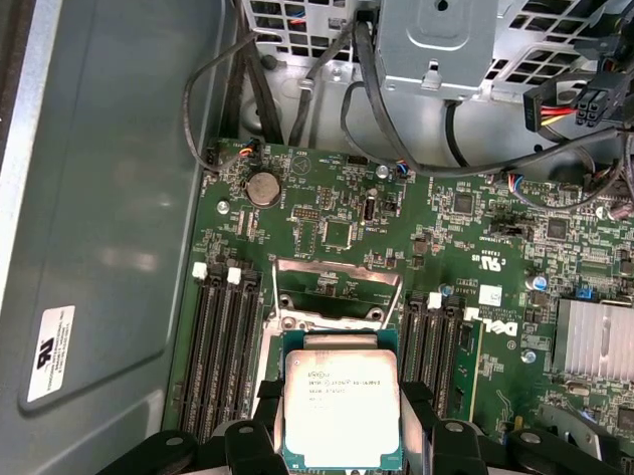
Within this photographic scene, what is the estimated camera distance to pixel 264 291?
0.242m

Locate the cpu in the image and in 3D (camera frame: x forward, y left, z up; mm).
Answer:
(343, 407), at (141, -9, -61)

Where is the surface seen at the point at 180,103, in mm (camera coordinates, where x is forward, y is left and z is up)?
(210, 73, 71)

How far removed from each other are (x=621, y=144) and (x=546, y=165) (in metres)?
0.040

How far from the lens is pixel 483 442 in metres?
0.101

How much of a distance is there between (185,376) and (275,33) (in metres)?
0.213

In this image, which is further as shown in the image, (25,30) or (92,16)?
(92,16)

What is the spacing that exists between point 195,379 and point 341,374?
0.428ft

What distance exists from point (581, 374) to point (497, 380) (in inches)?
1.75

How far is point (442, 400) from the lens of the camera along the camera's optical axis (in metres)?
0.231

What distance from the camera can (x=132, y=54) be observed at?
6.24 inches

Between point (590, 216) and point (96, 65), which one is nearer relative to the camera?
point (96, 65)

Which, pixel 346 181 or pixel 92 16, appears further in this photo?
pixel 346 181

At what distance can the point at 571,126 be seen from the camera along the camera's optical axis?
257mm

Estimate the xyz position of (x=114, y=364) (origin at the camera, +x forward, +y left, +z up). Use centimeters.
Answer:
(17.8, 9.2, -5.7)

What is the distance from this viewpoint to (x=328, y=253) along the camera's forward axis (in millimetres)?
243

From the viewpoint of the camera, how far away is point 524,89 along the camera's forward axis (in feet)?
0.850

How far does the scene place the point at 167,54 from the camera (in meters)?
0.188
